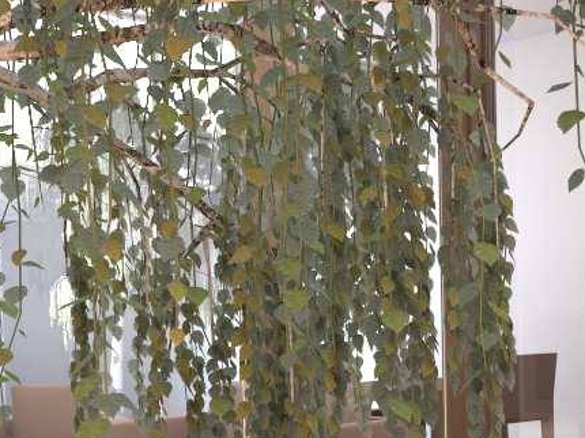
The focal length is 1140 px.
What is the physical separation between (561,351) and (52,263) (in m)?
1.89

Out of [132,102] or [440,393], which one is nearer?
[132,102]

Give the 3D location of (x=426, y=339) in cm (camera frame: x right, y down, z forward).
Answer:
(16, 15, 149)

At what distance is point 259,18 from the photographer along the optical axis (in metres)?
0.99

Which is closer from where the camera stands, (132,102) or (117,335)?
(132,102)

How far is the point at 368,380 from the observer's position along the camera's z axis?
14.6 ft

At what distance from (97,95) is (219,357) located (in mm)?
2354

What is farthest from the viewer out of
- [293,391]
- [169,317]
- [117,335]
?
[117,335]

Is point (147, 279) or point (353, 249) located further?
point (147, 279)

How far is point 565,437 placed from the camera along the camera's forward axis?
14.6ft

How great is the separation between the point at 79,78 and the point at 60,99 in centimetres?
100

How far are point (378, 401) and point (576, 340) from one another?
124 inches

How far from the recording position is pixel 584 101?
447cm

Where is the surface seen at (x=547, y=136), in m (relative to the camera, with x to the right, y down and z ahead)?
(0.98, -0.35, 4.61)

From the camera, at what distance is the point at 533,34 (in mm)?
4698

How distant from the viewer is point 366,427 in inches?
76.6

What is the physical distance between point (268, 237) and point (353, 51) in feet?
9.73

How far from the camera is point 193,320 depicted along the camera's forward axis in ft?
5.77

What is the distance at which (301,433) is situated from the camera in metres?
1.61

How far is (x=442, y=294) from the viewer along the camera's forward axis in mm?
4725

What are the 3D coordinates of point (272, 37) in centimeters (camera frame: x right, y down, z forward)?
(-3, -28, 190)

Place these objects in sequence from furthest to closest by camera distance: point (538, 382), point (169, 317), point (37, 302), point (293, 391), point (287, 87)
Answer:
point (538, 382), point (37, 302), point (169, 317), point (293, 391), point (287, 87)

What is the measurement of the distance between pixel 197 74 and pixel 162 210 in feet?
0.82
